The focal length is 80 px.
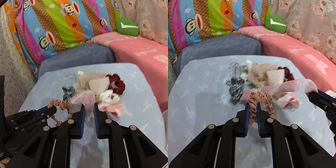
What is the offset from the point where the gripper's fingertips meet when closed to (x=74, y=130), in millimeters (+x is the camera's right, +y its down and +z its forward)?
(-20, 2, -60)

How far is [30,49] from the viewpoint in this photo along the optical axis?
0.69 metres

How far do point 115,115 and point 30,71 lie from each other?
0.94 m

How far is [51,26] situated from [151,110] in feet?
3.35

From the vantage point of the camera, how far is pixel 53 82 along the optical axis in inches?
17.53

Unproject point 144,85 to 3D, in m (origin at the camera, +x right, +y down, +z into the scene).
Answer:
(0.260, 0.002, 0.271)

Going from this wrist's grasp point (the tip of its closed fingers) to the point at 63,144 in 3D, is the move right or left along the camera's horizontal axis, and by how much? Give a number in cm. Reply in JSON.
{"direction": "left", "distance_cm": 2.7}

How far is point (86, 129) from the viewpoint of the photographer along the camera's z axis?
0.21 m

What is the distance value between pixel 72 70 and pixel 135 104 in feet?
1.27

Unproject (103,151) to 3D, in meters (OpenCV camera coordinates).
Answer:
(0.046, 0.175, 0.149)

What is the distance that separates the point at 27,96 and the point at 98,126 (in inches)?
20.26

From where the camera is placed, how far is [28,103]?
361 mm

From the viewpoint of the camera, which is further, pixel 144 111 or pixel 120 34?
pixel 120 34

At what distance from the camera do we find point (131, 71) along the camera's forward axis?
0.35m

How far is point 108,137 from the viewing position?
0.06m

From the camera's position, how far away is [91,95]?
0.473 feet

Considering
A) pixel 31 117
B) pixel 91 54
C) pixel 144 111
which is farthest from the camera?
pixel 91 54

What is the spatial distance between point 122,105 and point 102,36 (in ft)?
2.98

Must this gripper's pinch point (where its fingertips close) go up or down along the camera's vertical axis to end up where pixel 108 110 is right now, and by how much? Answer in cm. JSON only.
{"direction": "down", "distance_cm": 3.0}

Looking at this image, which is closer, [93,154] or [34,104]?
[93,154]

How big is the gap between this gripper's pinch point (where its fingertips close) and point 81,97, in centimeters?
2.9

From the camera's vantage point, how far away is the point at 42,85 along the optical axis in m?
0.46

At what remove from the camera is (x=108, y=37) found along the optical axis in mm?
788

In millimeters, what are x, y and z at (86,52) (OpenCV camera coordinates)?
(25, -300, 717)

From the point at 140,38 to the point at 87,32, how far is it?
2.195ft

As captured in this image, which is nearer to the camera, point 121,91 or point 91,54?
point 121,91

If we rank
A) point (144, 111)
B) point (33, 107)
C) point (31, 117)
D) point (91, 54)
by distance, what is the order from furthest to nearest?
point (91, 54) > point (33, 107) > point (144, 111) > point (31, 117)
